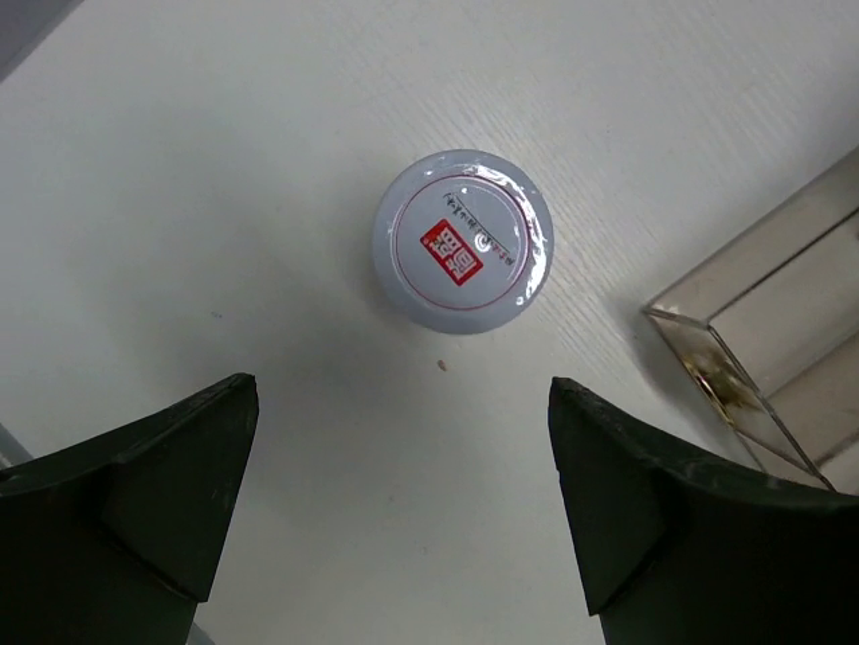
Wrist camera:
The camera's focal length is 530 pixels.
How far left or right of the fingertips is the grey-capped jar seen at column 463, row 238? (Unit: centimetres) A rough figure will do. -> right 2 centimetres
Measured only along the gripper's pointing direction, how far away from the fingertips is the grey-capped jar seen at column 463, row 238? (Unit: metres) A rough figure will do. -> 0.05 metres
